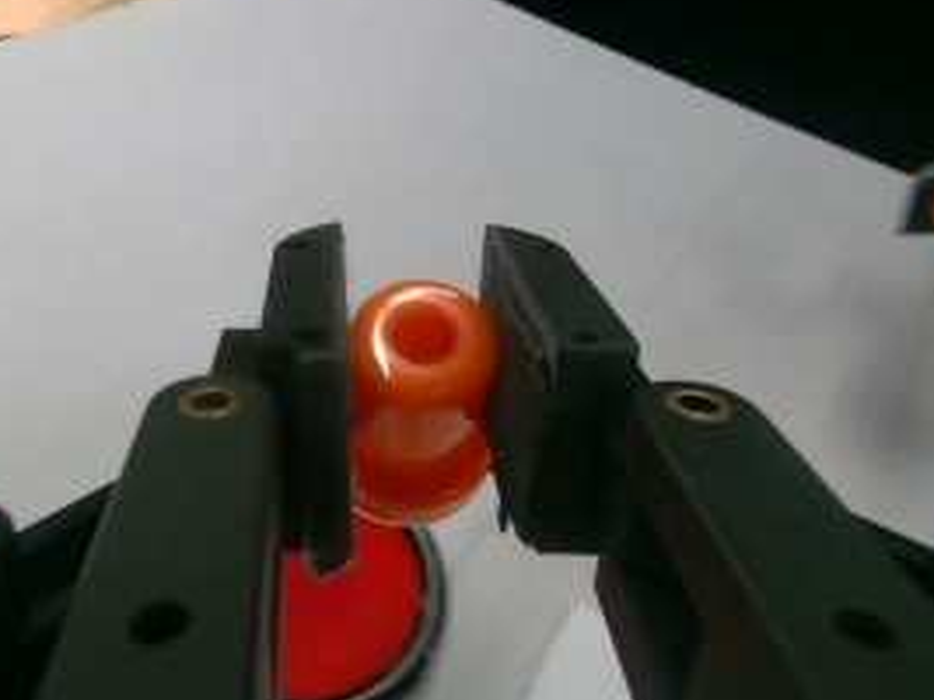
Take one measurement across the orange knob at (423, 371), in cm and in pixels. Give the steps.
Physical size ~ 3.2 cm
Opposite edges: (423, 281), (423, 519)
Apparent size = 519 - 281 = 238 px
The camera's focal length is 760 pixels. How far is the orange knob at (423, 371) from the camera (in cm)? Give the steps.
Distance = focal length * physical size / apparent size = 760 * 3.2 / 238 = 10.2 cm
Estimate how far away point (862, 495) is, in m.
0.235
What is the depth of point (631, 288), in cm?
28.8
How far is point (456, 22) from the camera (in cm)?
43.2
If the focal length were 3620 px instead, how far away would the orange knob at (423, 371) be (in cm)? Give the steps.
Distance = focal length * physical size / apparent size = 3620 * 3.2 / 238 = 48.7 cm
